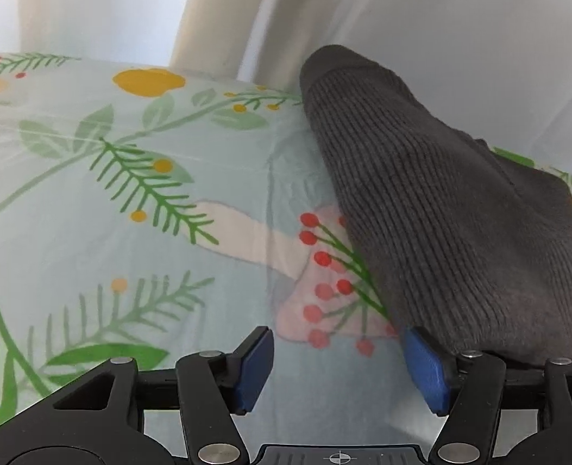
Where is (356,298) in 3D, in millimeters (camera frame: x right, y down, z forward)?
(40, 38, 231)

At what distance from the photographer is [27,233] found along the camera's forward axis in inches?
7.87

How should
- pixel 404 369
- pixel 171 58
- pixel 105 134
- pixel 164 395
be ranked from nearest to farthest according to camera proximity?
pixel 164 395, pixel 404 369, pixel 105 134, pixel 171 58

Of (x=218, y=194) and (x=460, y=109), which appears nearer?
(x=218, y=194)

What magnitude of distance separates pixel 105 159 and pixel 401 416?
0.24m

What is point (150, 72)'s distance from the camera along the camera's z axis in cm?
33.3

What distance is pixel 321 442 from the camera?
16.8 cm

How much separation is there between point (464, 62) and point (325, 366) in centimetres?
36.8

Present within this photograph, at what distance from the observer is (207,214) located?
24.5 centimetres

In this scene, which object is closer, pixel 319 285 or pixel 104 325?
pixel 104 325

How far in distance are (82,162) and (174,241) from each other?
0.09 meters

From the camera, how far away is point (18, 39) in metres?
0.30

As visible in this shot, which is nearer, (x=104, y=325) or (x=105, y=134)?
(x=104, y=325)

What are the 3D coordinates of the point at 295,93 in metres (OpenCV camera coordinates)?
(0.008, -0.143, 0.404)

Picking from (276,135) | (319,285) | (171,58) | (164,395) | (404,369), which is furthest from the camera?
(171,58)

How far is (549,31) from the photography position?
0.35m

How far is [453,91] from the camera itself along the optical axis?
42.3 cm

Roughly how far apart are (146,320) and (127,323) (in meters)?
0.01

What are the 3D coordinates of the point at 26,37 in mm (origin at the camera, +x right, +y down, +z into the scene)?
(-261, -187, 304)

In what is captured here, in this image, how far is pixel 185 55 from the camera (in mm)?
344

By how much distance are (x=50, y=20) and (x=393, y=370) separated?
404 millimetres

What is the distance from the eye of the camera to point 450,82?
1.357 ft

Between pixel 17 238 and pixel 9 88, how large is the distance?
0.16 meters
